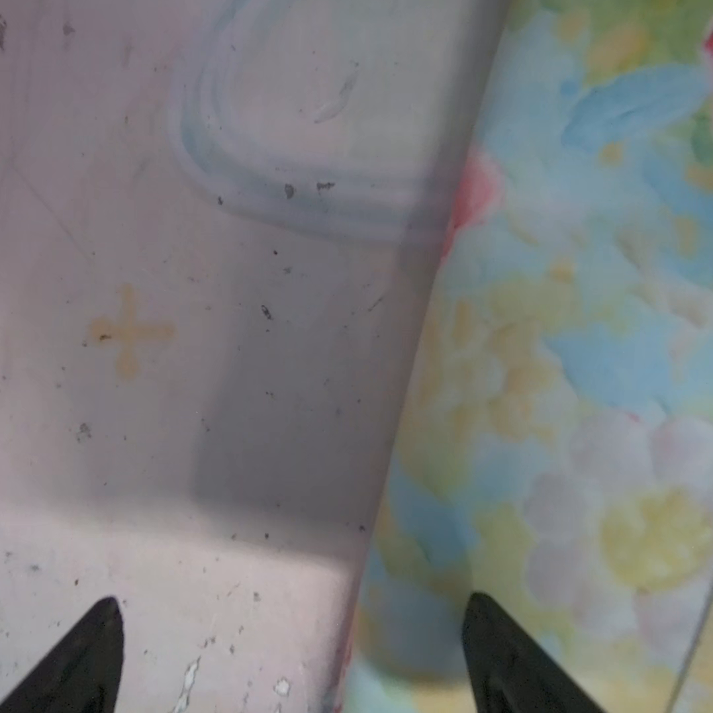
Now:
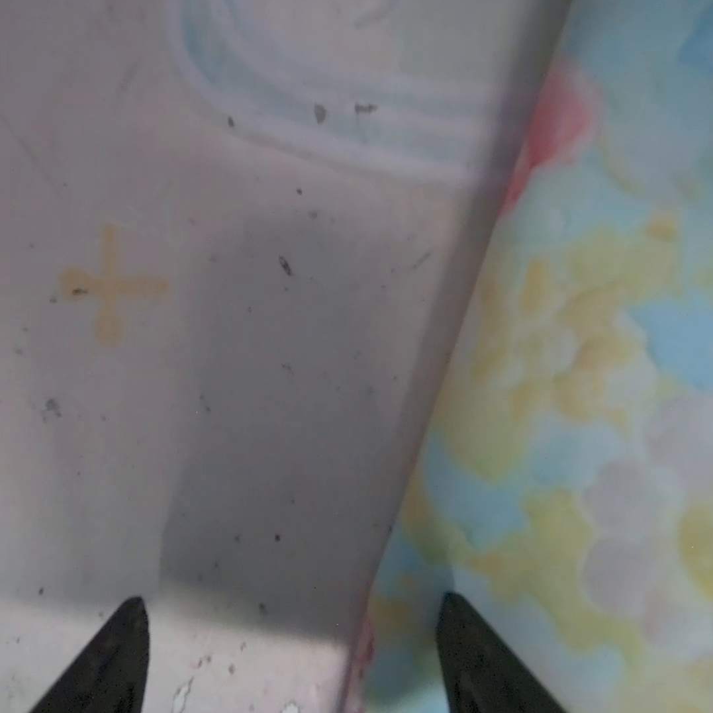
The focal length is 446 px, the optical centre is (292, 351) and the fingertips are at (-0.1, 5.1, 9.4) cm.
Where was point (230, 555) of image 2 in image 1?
[228, 550]
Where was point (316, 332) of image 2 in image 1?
[292, 365]
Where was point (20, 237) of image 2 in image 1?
[59, 296]
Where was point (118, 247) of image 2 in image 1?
[134, 301]
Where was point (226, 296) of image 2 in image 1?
[220, 338]
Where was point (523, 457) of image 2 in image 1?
[467, 472]
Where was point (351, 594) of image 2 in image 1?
[332, 584]
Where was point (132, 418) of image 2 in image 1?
[147, 438]
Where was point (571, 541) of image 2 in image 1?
[515, 547]
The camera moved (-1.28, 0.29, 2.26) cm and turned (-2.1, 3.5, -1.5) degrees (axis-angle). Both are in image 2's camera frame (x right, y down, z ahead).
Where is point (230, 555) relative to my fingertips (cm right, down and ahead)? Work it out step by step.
Match in image 1: (228, 550)
Lens distortion: small
With the camera's turn undone = (228, 550) rotated by (2.1, -3.5, 1.5) degrees = (196, 531)
Parallax in x = 196 − 230 = -34 px
Pixels from centre = 196 − 292 = -96 px
Depth = (focal length × move right − pixels from centre × move ahead) / parallax = (446 × (-1.28) − (-96) × 2.26) / (-34) = (-570.88 − (-216.96)) / (-34) = -353.92 / (-34) = 10.4 cm
Right of the camera ≈ -1.4 cm
Down from the camera ≈ 4.4 cm
From the fingertips = (right, down, depth) − fingertips = (-1.4, 4.4, 10.4) − (-0.1, 5.1, 9.4) = (-1.3, -0.7, 1.0) cm
Between the fingers? maybe
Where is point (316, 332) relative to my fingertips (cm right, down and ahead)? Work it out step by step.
Match in image 1: (292, 365)
Lens distortion: small
With the camera's turn undone = (292, 365) rotated by (2.1, -3.5, 1.5) degrees = (265, 348)
Parallax in x = 265 − 316 = -51 px
Pixels from centre = 265 − 292 = -27 px
Depth = (focal length × move right − pixels from centre × move ahead) / parallax = (446 × (-1.28) − (-27) × 2.26) / (-51) = (-570.88 − (-61.02)) / (-51) = -509.86 / (-51) = 10.0 cm
Right of the camera = (x − centre x) × depth / focal length = (316 − 292) × 10.0 / 446 = 0.5 cm
Down from the camera = (y − centre y) × depth / focal length = (332 − 351) × 10.0 / 446 = -0.4 cm
From the fingertips = (right, down, depth) − fingertips = (0.5, -0.4, 10.0) − (-0.1, 5.1, 9.4) = (0.6, -5.5, 0.6) cm
Between the fingers? no
